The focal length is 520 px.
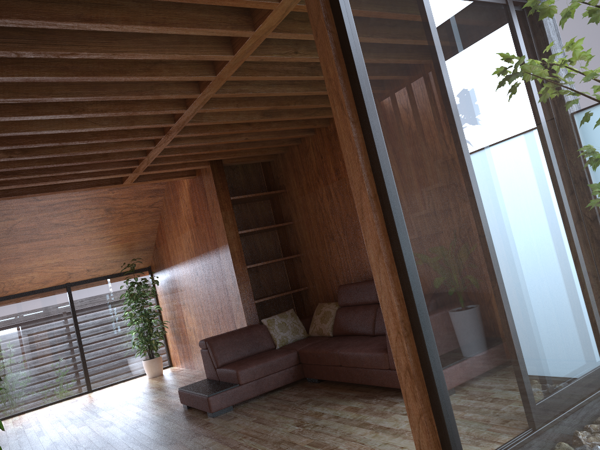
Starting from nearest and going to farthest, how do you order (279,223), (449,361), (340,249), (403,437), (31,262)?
(449,361)
(403,437)
(340,249)
(279,223)
(31,262)

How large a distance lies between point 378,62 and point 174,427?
3372 millimetres

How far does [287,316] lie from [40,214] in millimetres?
3245

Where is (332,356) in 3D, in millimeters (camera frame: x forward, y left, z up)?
(4227, -195, -1046)

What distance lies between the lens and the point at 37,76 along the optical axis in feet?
8.79

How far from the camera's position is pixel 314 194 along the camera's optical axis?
5.48 meters

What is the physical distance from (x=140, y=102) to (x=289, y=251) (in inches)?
116

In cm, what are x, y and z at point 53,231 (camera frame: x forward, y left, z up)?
(643, 316, -4)

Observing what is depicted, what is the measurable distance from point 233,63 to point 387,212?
1492 mm

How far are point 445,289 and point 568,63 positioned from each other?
3.03ft

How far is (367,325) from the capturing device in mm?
4479

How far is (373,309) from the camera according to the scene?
4.49m

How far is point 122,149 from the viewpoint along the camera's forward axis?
425 cm

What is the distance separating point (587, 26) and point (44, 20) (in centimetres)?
207

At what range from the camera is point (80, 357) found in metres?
7.26

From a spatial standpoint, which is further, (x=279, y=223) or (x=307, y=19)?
(x=279, y=223)

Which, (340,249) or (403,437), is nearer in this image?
(403,437)

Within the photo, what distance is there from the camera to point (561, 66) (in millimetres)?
1528

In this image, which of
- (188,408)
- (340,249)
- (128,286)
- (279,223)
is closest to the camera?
(188,408)

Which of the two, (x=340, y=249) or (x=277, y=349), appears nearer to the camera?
(x=277, y=349)

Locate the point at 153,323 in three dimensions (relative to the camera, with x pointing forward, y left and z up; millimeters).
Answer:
(7631, 2281, -1398)

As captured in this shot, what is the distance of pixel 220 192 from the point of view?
551 cm

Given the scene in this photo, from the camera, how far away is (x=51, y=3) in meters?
2.23
